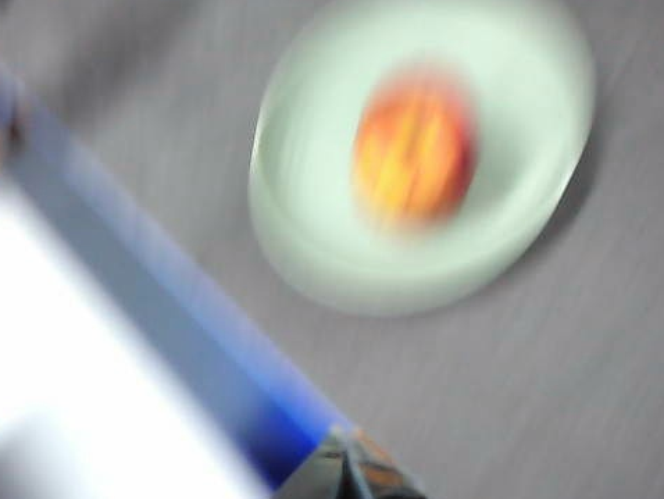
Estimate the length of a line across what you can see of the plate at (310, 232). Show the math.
Real size ~ 21.0 cm
Edge pixels: (250, 156), (581, 156)
Apparent size = 581 - 250 = 331 px
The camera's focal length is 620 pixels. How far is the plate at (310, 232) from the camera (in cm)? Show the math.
Distance from the camera = focal length * real size / apparent size = 620 * 21.0 / 331 = 39.3 cm
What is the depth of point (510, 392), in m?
0.338
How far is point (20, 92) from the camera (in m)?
0.510
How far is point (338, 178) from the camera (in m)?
0.411
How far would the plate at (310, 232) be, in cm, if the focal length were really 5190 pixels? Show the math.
Distance from the camera = focal length * real size / apparent size = 5190 * 21.0 / 331 = 329.3 cm
